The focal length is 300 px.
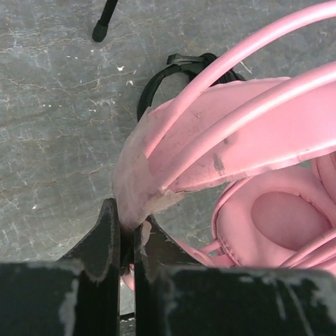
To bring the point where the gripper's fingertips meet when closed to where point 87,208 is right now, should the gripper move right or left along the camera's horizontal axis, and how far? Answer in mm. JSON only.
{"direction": "left", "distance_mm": 90}

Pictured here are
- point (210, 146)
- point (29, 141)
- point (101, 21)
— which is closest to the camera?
point (210, 146)

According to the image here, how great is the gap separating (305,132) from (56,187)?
32.9 cm

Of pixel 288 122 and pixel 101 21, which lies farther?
pixel 101 21

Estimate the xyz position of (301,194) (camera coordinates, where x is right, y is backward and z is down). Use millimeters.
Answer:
(94, -227, 19)

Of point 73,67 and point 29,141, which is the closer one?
point 29,141

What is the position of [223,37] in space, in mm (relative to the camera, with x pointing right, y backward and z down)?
(94, -536, -225)

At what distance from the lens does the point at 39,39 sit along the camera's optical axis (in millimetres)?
376

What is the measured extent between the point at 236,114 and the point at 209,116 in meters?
0.013

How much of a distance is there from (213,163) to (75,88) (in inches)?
13.33

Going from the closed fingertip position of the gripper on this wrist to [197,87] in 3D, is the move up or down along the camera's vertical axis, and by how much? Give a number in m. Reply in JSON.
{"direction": "up", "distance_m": 0.046}

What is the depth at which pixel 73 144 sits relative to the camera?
393 mm

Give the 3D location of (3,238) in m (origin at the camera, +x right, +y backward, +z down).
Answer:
(-0.198, -0.343, 0.086)

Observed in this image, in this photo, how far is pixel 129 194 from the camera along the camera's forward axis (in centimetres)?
11.0

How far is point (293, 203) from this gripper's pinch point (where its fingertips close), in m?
0.134

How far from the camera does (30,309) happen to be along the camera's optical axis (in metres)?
0.030

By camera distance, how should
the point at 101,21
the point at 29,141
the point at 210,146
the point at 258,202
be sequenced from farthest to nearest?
the point at 101,21 → the point at 29,141 → the point at 258,202 → the point at 210,146

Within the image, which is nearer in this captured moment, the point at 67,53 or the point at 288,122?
the point at 288,122

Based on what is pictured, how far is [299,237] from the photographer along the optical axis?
21.6 cm

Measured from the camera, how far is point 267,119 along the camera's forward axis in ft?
0.383

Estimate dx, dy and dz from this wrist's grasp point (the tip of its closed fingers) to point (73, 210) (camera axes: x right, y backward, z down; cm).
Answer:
(-10.5, -24.1, 3.7)

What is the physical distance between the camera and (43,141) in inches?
14.68

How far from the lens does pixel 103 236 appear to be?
95mm

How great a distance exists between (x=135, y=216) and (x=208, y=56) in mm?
386

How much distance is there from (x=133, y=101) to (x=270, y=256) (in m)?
0.303

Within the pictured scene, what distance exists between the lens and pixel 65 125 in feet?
1.273

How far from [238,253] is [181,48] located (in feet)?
1.217
